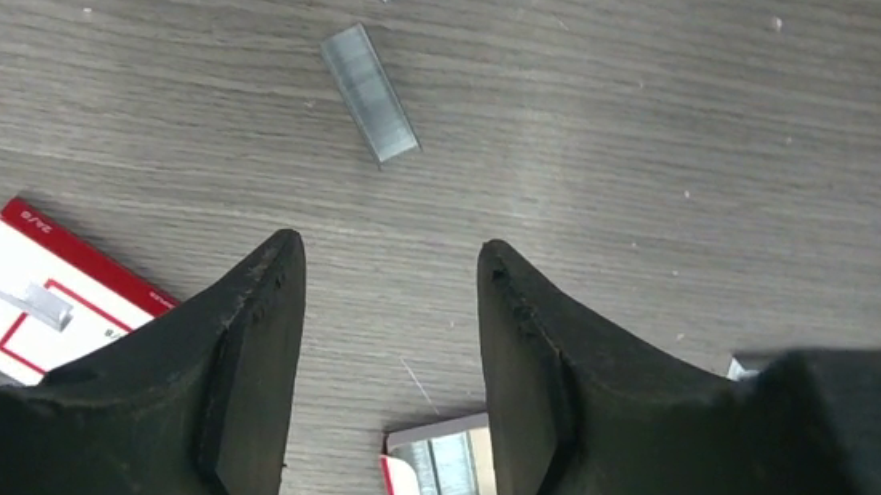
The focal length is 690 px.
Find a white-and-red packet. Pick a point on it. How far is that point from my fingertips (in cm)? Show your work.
Where the fingertips would meet: pixel (385, 254), depth ≈ 14.9 cm
White-and-red packet: pixel (36, 301), depth ≈ 18.0 cm
Ahead = object depth - fingertip depth = 18.0 - 14.9 = 3.1 cm
Right of the fingertips ≈ -9.2 cm
Down from the fingertips ≈ 1.7 cm
Straight-line distance = sqrt(ahead^2 + right^2 + down^2) = sqrt(3.1^2 + (-9.2)^2 + 1.7^2) = 9.9 cm
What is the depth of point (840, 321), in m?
0.23
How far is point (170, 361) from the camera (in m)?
0.08
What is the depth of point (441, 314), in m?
0.21
